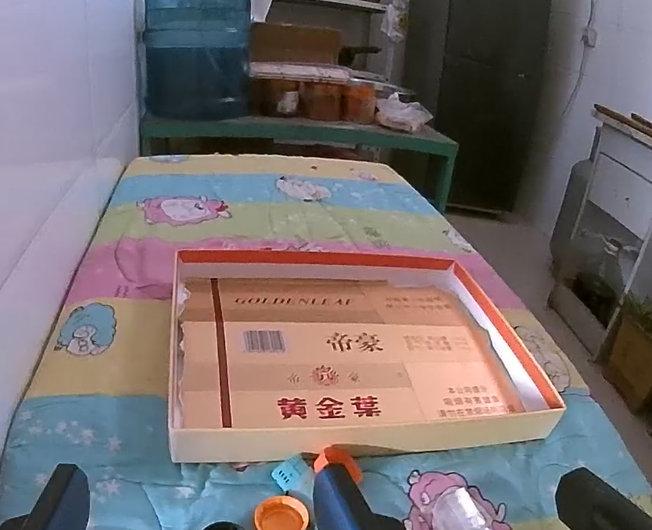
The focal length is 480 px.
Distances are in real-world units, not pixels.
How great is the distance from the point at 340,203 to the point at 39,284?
0.46 metres

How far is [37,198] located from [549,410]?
1.482 feet

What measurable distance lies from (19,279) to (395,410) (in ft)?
0.99

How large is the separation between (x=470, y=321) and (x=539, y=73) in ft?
7.17

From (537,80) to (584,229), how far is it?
1.01 metres

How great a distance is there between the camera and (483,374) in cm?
40.6

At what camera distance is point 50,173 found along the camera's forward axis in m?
0.39

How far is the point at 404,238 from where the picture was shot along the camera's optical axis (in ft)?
2.10

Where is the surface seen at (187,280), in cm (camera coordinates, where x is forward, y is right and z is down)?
(45.7, -13.5, 1.4)

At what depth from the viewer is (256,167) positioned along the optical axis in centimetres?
82.4

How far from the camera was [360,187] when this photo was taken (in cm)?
80.6

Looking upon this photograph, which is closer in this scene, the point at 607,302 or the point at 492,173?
the point at 607,302

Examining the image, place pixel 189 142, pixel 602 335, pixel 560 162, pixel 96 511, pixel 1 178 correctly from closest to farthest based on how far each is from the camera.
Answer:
pixel 96 511 → pixel 1 178 → pixel 189 142 → pixel 602 335 → pixel 560 162

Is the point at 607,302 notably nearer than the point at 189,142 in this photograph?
No

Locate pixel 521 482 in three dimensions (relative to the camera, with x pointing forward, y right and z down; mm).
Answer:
(306, 151, 146)

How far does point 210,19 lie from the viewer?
1.01 metres

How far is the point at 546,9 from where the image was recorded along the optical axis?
1949mm

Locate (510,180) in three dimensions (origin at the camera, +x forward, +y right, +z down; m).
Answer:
(2.409, 0.997, -0.467)

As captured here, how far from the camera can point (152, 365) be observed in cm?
34.5

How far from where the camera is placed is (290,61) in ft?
3.95

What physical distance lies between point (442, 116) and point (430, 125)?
2.99 inches

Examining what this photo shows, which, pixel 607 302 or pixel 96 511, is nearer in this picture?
pixel 96 511

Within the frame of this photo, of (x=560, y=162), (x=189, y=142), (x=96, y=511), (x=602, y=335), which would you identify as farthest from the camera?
(x=560, y=162)
